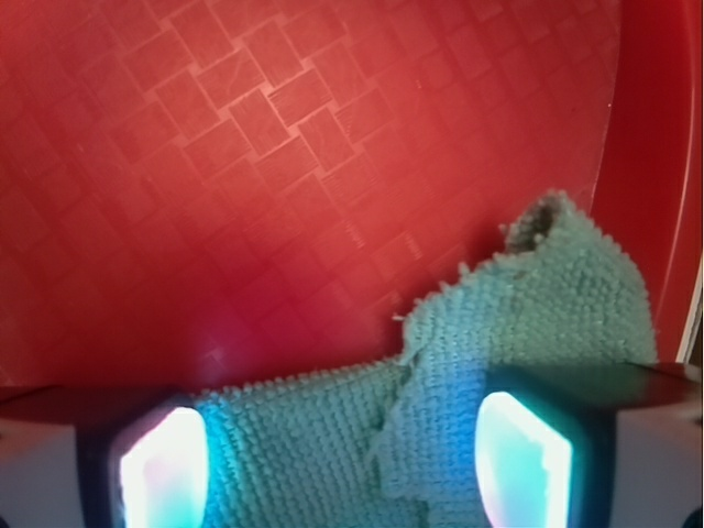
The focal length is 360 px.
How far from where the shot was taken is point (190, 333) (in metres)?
0.071

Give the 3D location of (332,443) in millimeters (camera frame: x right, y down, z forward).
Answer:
(0, 37, 75)

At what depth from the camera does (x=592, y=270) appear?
0.228 feet

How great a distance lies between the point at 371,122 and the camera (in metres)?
0.072

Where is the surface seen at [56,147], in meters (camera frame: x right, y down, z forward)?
(-0.049, -0.022, 0.061)

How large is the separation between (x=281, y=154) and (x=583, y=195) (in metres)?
0.070

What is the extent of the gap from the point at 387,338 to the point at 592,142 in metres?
0.067

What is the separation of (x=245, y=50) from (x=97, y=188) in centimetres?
3.7

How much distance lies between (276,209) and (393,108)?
1.22 inches

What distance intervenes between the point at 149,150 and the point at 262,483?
7.0cm

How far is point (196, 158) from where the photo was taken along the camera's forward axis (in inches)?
2.60

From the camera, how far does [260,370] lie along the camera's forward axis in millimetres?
74

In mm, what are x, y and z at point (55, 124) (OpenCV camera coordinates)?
(-50, -26, 60)

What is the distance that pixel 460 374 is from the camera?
0.074 metres

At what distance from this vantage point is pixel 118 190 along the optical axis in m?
0.064

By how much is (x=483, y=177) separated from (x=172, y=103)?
64mm

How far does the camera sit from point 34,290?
0.063 meters

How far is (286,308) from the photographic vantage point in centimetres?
7.4
